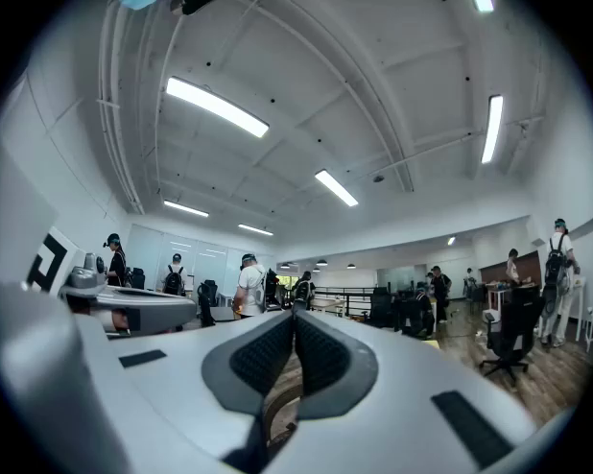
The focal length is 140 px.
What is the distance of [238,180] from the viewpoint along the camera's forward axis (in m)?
3.53

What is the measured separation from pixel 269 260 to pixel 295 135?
4.40m

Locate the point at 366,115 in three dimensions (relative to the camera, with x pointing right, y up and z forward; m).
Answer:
(1.022, 1.795, 1.645)

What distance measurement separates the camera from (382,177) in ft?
6.60

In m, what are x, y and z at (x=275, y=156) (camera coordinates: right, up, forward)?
(-0.434, 1.690, 2.809)

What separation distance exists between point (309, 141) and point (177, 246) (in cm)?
439.2

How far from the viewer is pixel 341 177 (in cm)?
321.8

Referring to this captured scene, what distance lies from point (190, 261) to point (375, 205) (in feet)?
18.01

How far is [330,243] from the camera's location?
14.061 ft

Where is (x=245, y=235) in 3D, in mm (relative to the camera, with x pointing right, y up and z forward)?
(-1862, 54, 5076)

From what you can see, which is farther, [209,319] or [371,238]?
[371,238]

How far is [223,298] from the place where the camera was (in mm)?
3853

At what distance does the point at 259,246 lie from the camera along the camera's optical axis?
539.3 centimetres

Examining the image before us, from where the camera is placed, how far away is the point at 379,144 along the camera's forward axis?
2.22m

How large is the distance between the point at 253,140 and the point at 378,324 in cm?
433.9

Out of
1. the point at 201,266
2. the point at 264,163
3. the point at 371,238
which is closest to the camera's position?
the point at 264,163

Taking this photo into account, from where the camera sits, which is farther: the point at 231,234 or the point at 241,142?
the point at 231,234

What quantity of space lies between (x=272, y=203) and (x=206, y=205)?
7.027 feet

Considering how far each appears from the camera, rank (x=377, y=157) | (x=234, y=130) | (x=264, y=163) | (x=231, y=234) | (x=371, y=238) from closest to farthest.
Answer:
(x=234, y=130) < (x=377, y=157) < (x=264, y=163) < (x=371, y=238) < (x=231, y=234)

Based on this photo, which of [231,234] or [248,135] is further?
[231,234]

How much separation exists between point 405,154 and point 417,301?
2.63m

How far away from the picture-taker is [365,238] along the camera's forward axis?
11.635 feet

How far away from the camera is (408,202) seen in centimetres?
292.8
